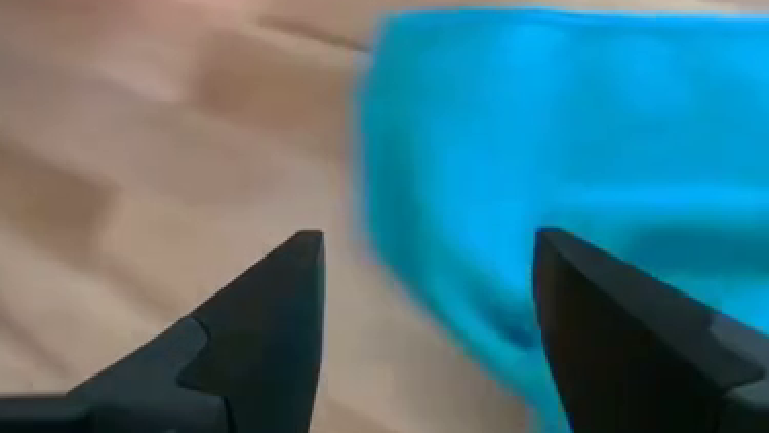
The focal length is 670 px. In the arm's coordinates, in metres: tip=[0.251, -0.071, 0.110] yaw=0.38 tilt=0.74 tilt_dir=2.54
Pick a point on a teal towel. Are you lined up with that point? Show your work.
Teal towel: pixel (731, 163)
Where the gripper would land, going straight down: (576, 280)
Offset right in the image: about 0.048 m
Offset up in the image: about 0.034 m
Image right, in the arm's axes = (cos(yaw), sin(yaw)) = (cos(0.38), sin(0.38)) = (0.929, 0.371)
Image up, in the arm's axes = (-sin(yaw), cos(yaw)) = (-0.371, 0.929)
Move = offset right * image right + offset up * image up = 0.048 * (0.929, 0.371) + 0.034 * (-0.371, 0.929) = (0.032, 0.049) m
New position = tip + move = (0.251, -0.071) + (0.032, 0.049) = (0.283, -0.022) m
Distance to move = sqrt(0.032^2 + 0.049^2) = 0.059 m
Lined up (within 0.02 m)? 0.059 >= 0.02, so no
